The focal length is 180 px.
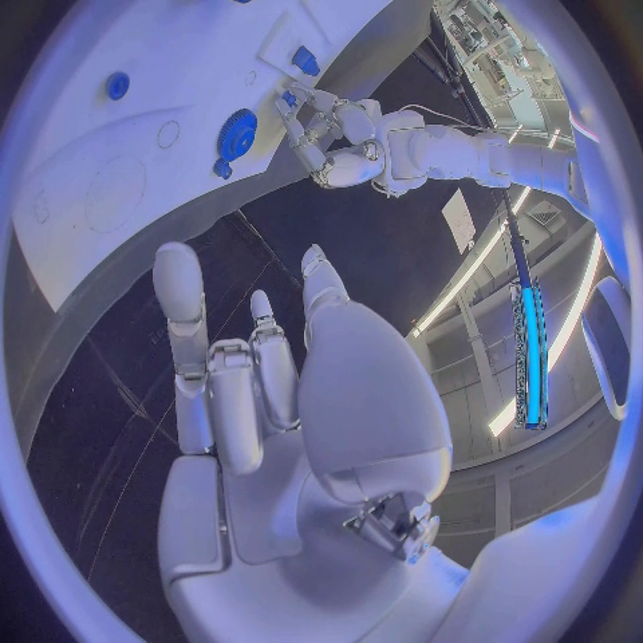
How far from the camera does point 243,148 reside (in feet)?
0.60

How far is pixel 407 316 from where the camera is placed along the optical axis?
1077mm

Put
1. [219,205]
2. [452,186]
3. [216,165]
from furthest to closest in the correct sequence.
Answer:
[452,186]
[219,205]
[216,165]

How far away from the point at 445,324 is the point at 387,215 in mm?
2247

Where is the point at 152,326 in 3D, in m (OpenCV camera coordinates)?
(-0.614, 0.017, 0.518)

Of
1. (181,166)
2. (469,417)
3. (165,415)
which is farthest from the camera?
(469,417)

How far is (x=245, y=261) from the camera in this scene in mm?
858

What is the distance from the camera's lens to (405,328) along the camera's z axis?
110.9 cm

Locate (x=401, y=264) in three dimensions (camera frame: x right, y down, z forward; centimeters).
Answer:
(50.4, -26.2, 96.4)

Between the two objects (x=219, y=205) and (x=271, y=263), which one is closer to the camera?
(x=219, y=205)

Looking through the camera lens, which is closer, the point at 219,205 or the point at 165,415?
the point at 219,205

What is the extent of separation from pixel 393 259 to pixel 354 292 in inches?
10.94

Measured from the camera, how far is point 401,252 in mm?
938

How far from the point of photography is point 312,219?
35.23 inches

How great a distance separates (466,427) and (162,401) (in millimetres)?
2814

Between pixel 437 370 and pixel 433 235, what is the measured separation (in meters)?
2.12

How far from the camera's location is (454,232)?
34.17 inches

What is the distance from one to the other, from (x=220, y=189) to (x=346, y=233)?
774 mm

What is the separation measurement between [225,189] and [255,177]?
89 millimetres

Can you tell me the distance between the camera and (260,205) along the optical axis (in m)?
0.88

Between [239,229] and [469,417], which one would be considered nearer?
[239,229]

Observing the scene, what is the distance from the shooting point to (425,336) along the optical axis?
8.709 ft

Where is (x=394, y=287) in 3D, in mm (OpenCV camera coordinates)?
(479, -160, 1017)
